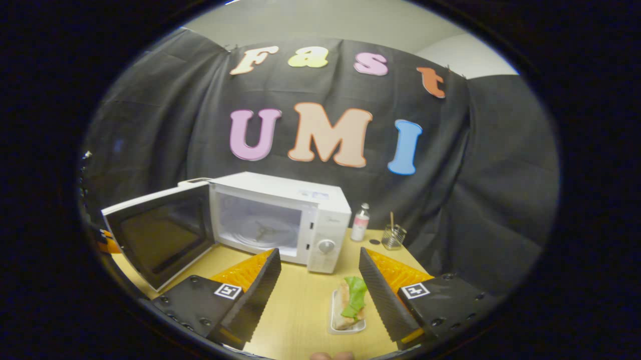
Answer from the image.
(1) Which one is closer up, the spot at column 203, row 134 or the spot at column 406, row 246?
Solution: spot at column 203, row 134
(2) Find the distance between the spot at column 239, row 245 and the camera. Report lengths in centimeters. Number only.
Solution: 43.2
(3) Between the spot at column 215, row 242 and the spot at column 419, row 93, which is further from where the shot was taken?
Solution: spot at column 419, row 93
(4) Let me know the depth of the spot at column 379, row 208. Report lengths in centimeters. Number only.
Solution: 77.1
